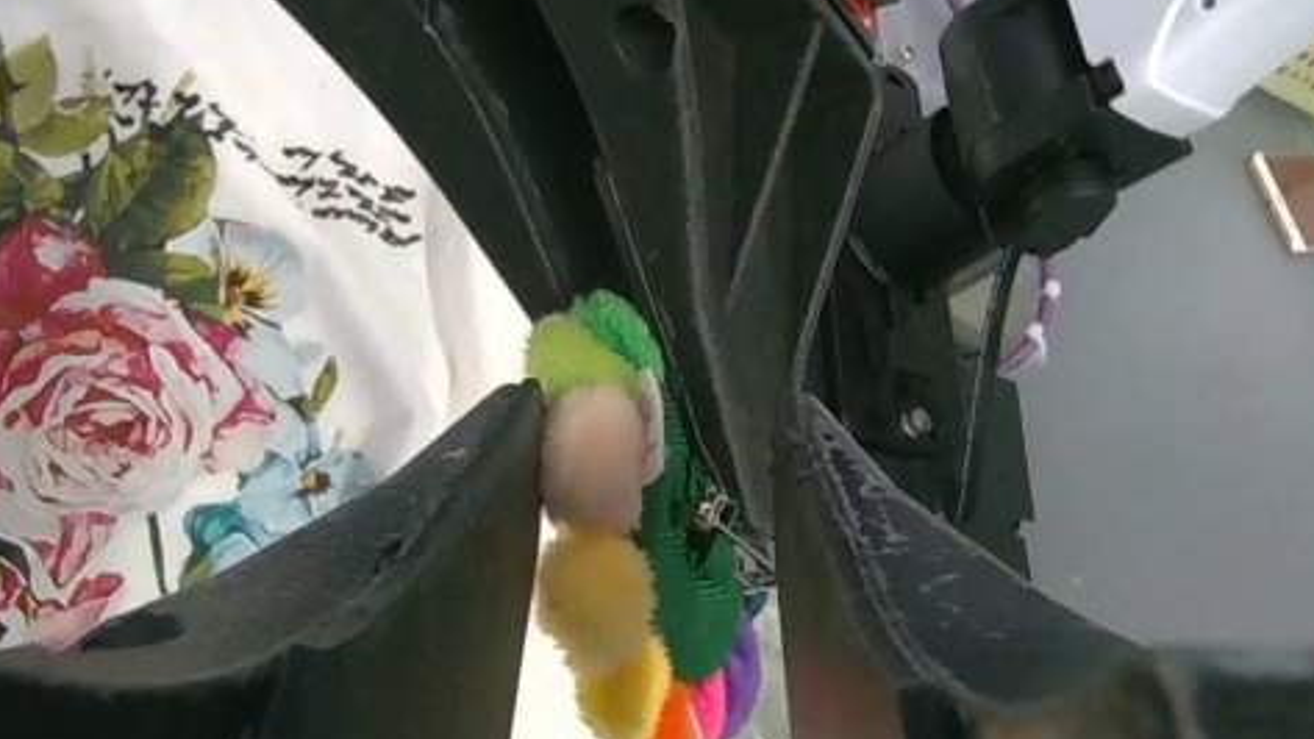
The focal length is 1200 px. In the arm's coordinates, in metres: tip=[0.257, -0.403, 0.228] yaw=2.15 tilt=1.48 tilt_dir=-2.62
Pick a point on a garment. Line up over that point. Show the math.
Garment: pixel (18, 293)
Where the gripper would land: (645, 422)
Offset right in the picture ≈ -0.075 m
Offset up in the picture ≈ 0.097 m
Picture right, in the arm's axes = (cos(yaw), sin(yaw)) = (cos(2.15), sin(2.15)) = (-0.547, 0.837)
Picture up, in the arm's axes = (-sin(yaw), cos(yaw)) = (-0.837, -0.547)
Move = offset right × picture right + offset up × picture up = -0.075 × (-0.547, 0.837) + 0.097 × (-0.837, -0.547) = (-0.040, -0.116) m
Goal = tip + move = (0.257, -0.403) + (-0.040, -0.116) = (0.217, -0.519) m
Distance to move = √((-0.040)² + (-0.116)²) = 0.123 m
Already lined up (within 0.02 m)? 0.123 ≥ 0.02, so no
